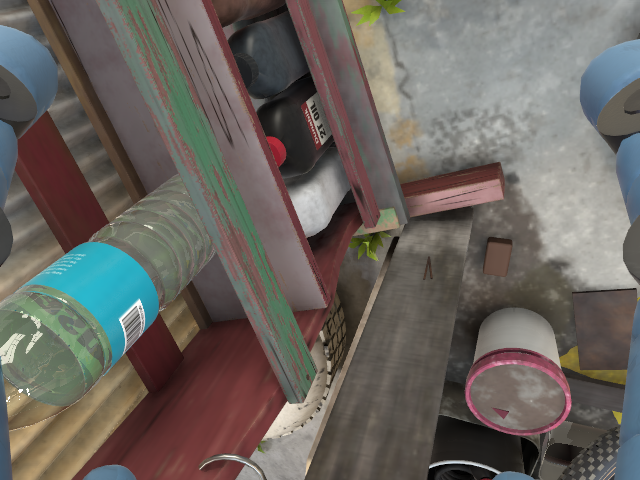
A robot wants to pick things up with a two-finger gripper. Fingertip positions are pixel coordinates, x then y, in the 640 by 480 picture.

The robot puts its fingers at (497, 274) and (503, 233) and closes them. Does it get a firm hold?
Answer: Yes

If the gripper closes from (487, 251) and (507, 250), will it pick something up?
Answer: No

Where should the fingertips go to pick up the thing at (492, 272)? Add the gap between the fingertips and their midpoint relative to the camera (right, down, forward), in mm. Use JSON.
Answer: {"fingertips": [[479, 252], [515, 257]], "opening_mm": 62, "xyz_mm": [315, 26, 958]}

